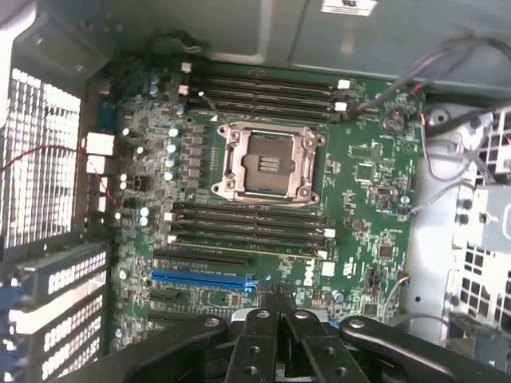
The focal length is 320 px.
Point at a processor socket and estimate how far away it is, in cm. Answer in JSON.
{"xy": [268, 159], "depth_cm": 30.6}
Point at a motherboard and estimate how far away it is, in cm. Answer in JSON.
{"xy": [249, 183], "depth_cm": 30.6}
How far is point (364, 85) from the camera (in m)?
0.306
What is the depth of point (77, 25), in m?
0.207
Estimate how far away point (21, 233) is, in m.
0.214
